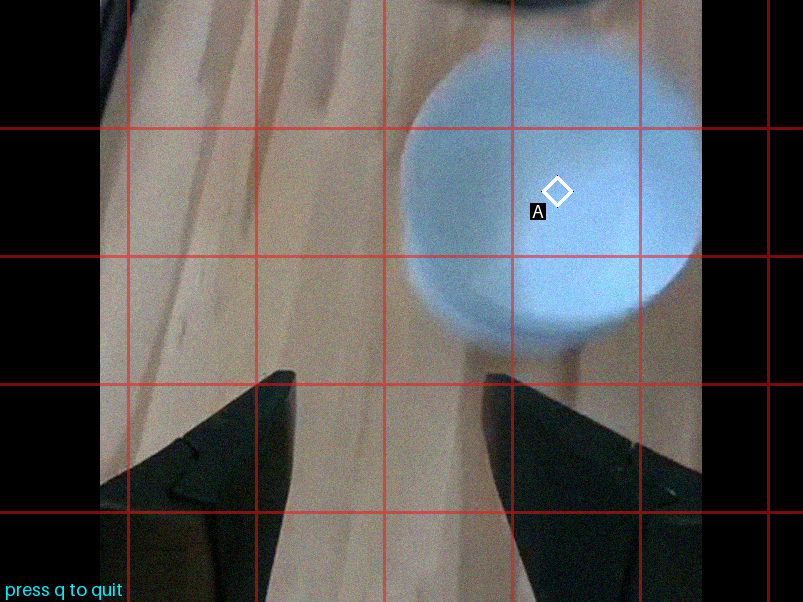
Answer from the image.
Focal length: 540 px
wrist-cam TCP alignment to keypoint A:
Right: 11.6 centimeters / up: 0.8 centimeters
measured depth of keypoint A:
33.1 centimeters
